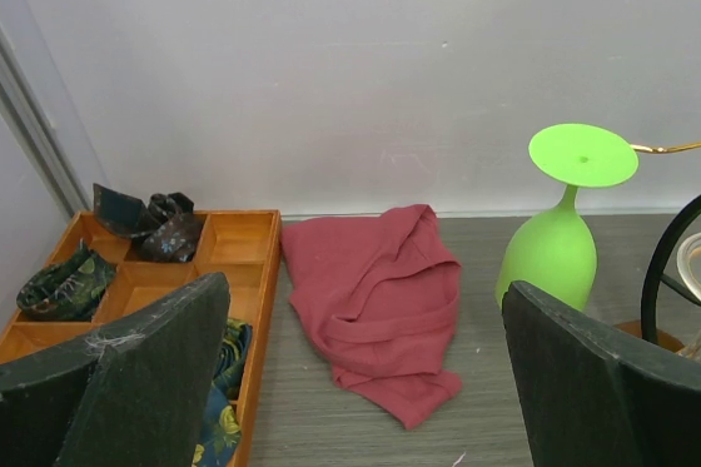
Input: In the frame, is the wooden tray at (x=239, y=244) to the right or to the left of the red cloth at (x=376, y=278)?
Output: left
Input: From what you can see, is the red cloth at (x=376, y=278) narrow enough to fit between fingers opened to 8.5 inches?
Output: yes
